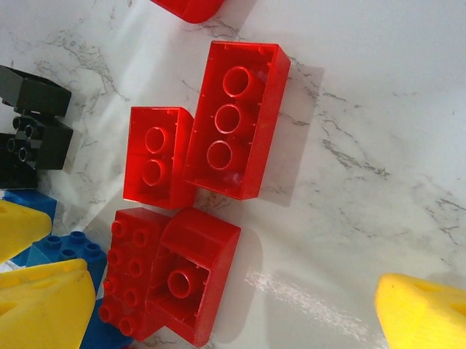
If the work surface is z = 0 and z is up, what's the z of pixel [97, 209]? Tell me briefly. Its height is 0.0 cm.
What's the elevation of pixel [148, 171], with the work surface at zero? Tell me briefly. Its height is 2.1 cm.
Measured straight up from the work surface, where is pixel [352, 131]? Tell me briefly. It's 0.0 cm up.
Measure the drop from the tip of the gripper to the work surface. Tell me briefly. The tips are 4.6 cm up.
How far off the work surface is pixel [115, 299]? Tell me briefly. It's 2.1 cm up.
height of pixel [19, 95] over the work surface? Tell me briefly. Its height is 3.2 cm.
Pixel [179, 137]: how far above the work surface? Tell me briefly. It's 2.3 cm up.
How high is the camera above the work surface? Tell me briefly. The camera is at 12.9 cm.
